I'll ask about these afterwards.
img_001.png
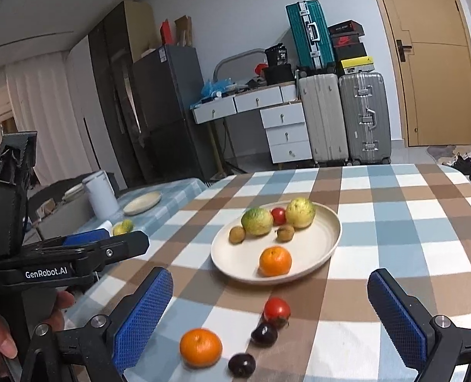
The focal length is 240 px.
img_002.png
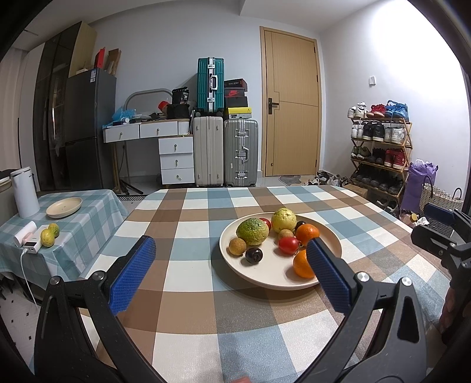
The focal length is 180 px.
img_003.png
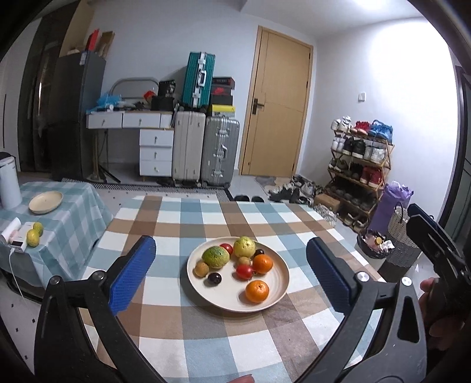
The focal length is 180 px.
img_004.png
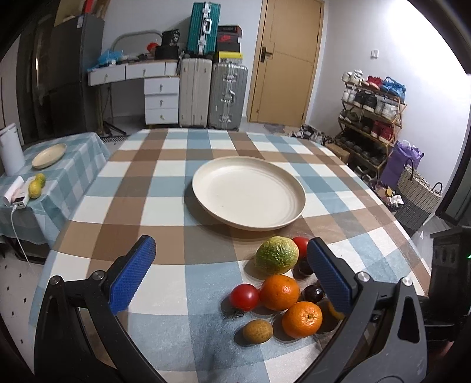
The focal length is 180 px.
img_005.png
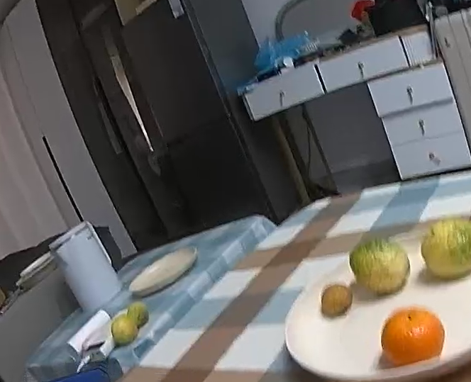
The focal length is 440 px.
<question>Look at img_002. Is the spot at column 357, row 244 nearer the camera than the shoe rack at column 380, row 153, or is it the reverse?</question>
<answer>the spot at column 357, row 244</answer>
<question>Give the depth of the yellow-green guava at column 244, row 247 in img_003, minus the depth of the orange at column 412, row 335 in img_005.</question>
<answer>5 inches</answer>
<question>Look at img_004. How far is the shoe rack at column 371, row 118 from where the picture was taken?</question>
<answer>51 inches</answer>
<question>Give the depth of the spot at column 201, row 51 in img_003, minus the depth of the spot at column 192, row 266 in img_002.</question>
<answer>61 inches</answer>
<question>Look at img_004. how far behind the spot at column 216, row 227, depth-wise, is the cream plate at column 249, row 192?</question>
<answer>3 inches</answer>
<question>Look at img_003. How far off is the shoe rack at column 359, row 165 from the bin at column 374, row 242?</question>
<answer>42 inches</answer>
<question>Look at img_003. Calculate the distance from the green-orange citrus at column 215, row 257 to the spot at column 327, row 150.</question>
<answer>92 inches</answer>
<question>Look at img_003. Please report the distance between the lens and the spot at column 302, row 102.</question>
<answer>94 inches</answer>
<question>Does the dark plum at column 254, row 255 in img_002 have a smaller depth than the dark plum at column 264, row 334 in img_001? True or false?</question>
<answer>false</answer>
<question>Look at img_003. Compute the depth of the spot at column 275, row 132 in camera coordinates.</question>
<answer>97 inches</answer>
